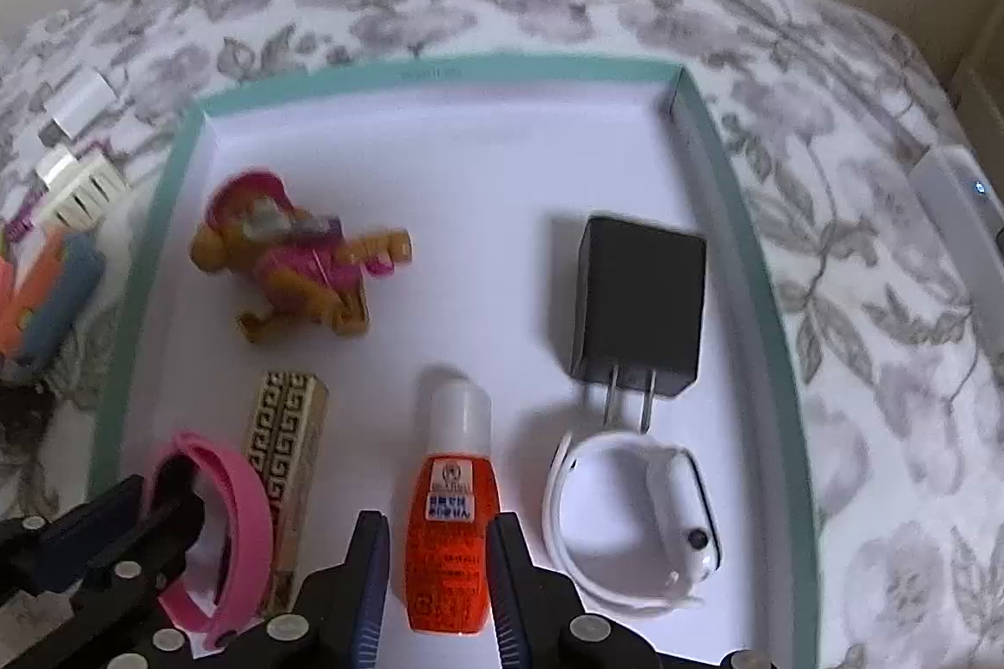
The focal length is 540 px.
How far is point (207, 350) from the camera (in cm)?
19.6
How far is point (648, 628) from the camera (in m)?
0.147
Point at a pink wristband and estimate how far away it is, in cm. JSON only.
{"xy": [226, 466], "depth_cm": 14.8}
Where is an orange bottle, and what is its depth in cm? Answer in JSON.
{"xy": [453, 509], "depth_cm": 14.6}
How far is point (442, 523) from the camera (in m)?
0.146
